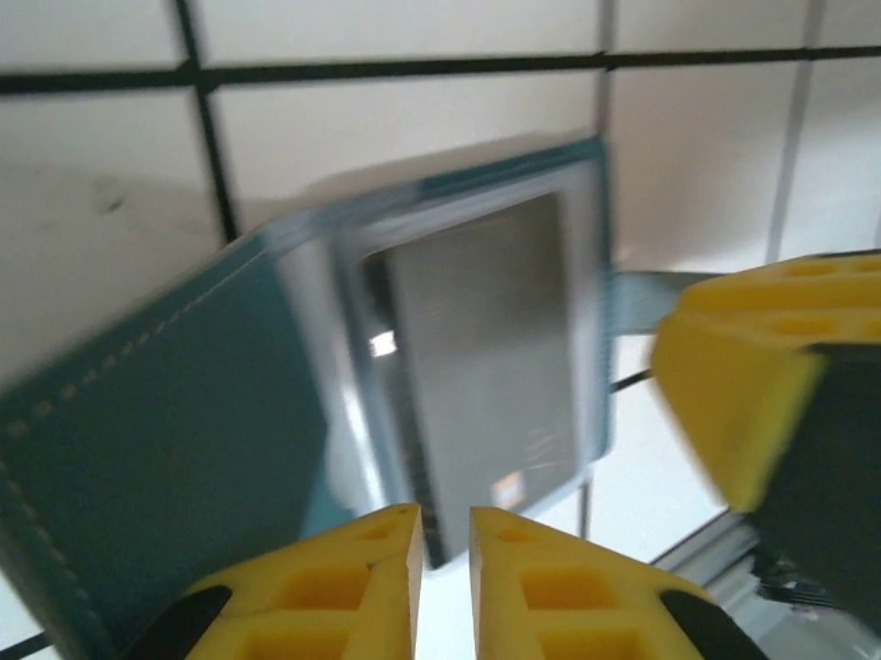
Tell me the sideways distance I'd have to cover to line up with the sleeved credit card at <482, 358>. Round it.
1 centimetre right.
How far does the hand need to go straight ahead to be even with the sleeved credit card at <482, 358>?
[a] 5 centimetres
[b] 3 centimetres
[a] 5 centimetres
